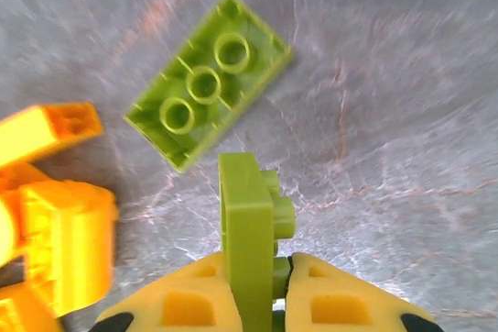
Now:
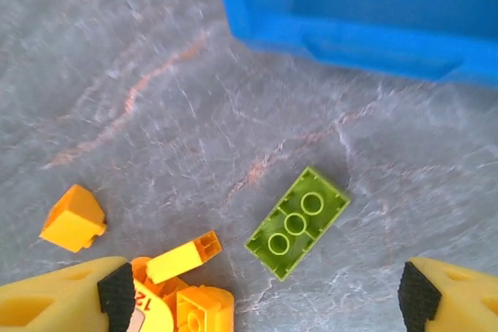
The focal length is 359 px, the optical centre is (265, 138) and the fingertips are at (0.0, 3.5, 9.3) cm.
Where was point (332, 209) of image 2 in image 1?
[262, 61]
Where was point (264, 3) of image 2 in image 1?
out of view
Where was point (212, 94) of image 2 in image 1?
out of view
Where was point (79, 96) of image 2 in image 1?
out of view
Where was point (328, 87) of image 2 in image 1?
out of view
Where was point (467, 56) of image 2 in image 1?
out of view
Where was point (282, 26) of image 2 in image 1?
out of view
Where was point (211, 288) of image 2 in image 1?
[82, 184]
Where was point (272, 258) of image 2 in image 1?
[168, 138]
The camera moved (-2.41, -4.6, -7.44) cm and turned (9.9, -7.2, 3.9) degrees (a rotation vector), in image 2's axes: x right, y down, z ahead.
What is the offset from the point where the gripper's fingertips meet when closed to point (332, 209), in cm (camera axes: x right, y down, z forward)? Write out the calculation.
Match in image 1: (262, 61)
Lens distortion: small
With the camera's turn undone = (262, 61) rotated by (-9.9, 7.2, -3.9) degrees = (304, 123)
Shift in y = 123 - 209 = -86 px
Pixels from centre = 123 - 138 = -15 px
Depth = (focal length * move down - pixels from centre * move ahead) / shift = (359 * (-4.6) - (-15) * (-7.44)) / (-86) = (-1651.4 - 111.6) / (-86) = -1763 / (-86) = 20.5 cm
Right of the camera = (x - centre x) * depth / focal length = (332 - 265) * 20.5 / 359 = 3.8 cm
Down from the camera = (y - centre y) * depth / focal length = (209 - 138) * 20.5 / 359 = 4.1 cm
Offset = (right, down, depth) - fingertips = (3.8, 4.1, 20.5) - (0.0, 3.5, 9.3) = (3.8, 0.6, 11.2) cm
Is that point where the fingertips would close? no
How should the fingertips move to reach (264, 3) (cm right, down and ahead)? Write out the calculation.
Match in image 1: out of view, so can't triangulate
Depth ≈ 19.1 cm
Right of the camera = (x - centre x) * depth / focal length = (264 - 265) * 19.1 / 359 = -0.1 cm
Down from the camera = (y - centre y) * depth / focal length = (3 - 138) * 19.1 / 359 = -7.2 cm
Offset = (right, down, depth) - fingertips = (-0.1, -7.2, 19.1) - (0.0, 3.5, 9.3) = (-0.1, -10.7, 9.8) cm
Is that point where the fingertips would close? no
